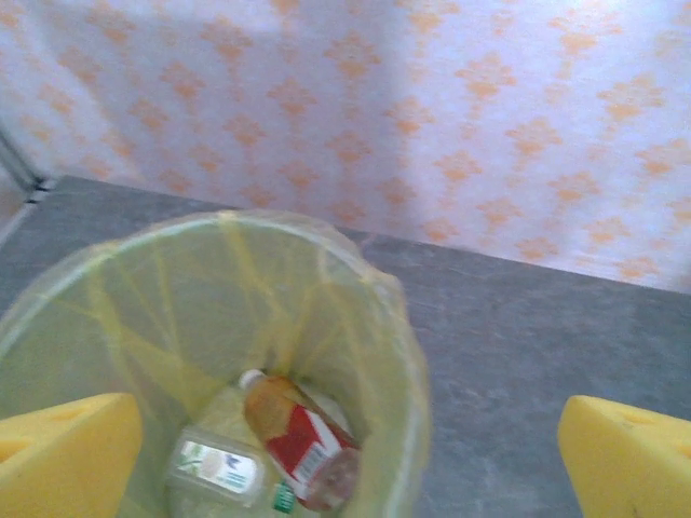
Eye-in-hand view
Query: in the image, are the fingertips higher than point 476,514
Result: Yes.
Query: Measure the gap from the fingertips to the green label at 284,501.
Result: The fingertips are 39 centimeters from the green label at 284,501.
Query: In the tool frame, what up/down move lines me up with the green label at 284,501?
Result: For the arm to point straight at the green label at 284,501, its up/down shift in the gripper's own frame is 33 centimeters down.
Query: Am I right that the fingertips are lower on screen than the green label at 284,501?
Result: No.
